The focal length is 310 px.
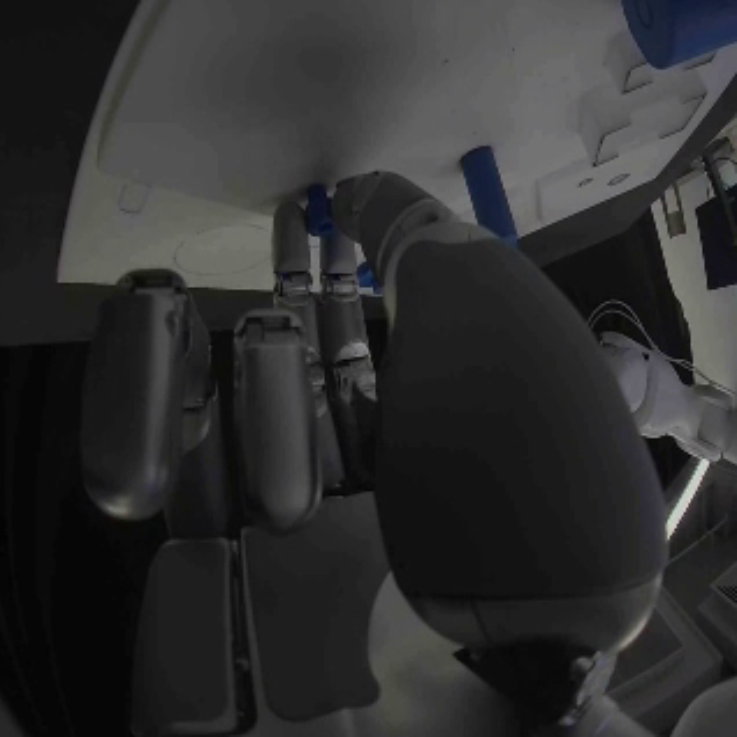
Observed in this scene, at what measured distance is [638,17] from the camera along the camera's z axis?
4.8 centimetres

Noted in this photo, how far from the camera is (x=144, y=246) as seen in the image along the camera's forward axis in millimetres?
146

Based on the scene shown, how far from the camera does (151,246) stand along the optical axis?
14.8cm

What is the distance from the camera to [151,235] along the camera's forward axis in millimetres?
140

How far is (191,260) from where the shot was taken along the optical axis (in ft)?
0.58

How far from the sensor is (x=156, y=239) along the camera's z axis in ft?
0.47

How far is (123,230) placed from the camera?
4.98 inches
